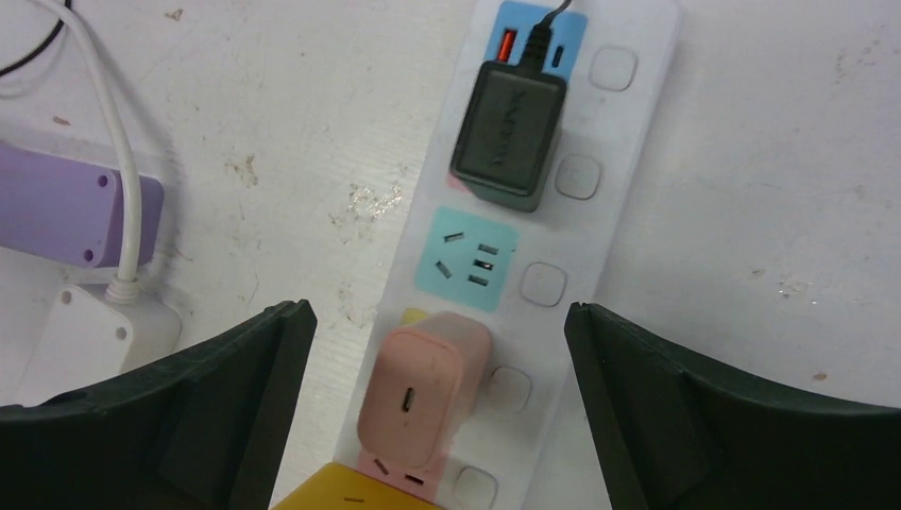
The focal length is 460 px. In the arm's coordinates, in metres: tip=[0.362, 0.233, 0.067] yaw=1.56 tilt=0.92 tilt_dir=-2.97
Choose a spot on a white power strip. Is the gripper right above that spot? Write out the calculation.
White power strip: pixel (548, 244)
Where the gripper would land: (455, 304)
Offset right in the image ≈ 0.036 m
Offset up in the image ≈ 0.022 m
Image right, in the arm's axes = (cos(yaw), sin(yaw)) = (cos(1.56), sin(1.56)) = (0.011, 1.000)
Image up, in the arm's axes = (-sin(yaw), cos(yaw)) = (-1.000, 0.011)
Move = offset right × image right + offset up × image up = 0.036 × (0.011, 1.000) + 0.022 × (-1.000, 0.011) = (-0.022, 0.036) m
Goal = tip + move = (0.362, 0.233) + (-0.022, 0.036) = (0.340, 0.269) m
Length of the move = √((-0.022)² + 0.036²) = 0.042 m
Lined up (within 0.02 m)? 0.042 ≥ 0.02, so no
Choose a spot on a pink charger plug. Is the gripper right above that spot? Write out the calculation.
Pink charger plug: pixel (432, 353)
Where the gripper would land: (455, 304)
Offset right in the image ≈ 0.002 m
Offset up in the image ≈ -0.011 m
Image right, in the arm's axes = (cos(yaw), sin(yaw)) = (cos(1.56), sin(1.56)) = (0.011, 1.000)
Image up, in the arm's axes = (-sin(yaw), cos(yaw)) = (-1.000, 0.011)
Move = offset right × image right + offset up × image up = 0.002 × (0.011, 1.000) + (-0.011) × (-1.000, 0.011) = (0.011, 0.002) m
Goal = tip + move = (0.362, 0.233) + (0.011, 0.002) = (0.373, 0.235) m
Length of the move = √(0.011² + 0.002²) = 0.011 m
Lined up (within 0.02 m)? 0.011 < 0.02, so yes
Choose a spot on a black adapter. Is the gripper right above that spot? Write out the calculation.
Black adapter: pixel (505, 146)
Where the gripper would land: (455, 304)
Offset right in the image ≈ 0.023 m
Offset up in the image ≈ 0.048 m
Image right, in the arm's axes = (cos(yaw), sin(yaw)) = (cos(1.56), sin(1.56)) = (0.011, 1.000)
Image up, in the arm's axes = (-sin(yaw), cos(yaw)) = (-1.000, 0.011)
Move = offset right × image right + offset up × image up = 0.023 × (0.011, 1.000) + 0.048 × (-1.000, 0.011) = (-0.048, 0.024) m
Goal = tip + move = (0.362, 0.233) + (-0.048, 0.024) = (0.314, 0.257) m
Length of the move = √((-0.048)² + 0.024²) = 0.054 m
Lined up (within 0.02 m)? 0.054 ≥ 0.02, so no
